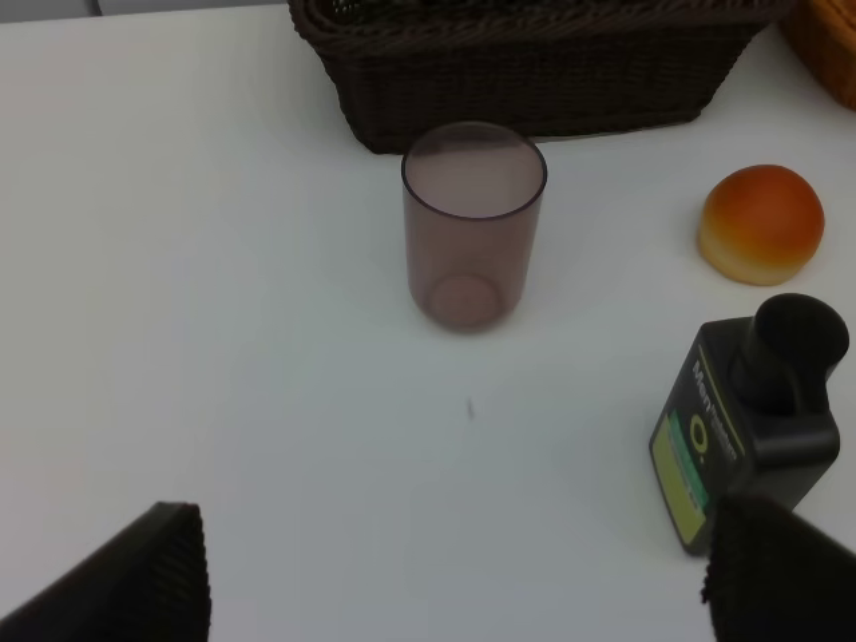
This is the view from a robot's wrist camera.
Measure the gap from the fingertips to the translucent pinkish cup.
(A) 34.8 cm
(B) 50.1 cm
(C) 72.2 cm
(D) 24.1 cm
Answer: D
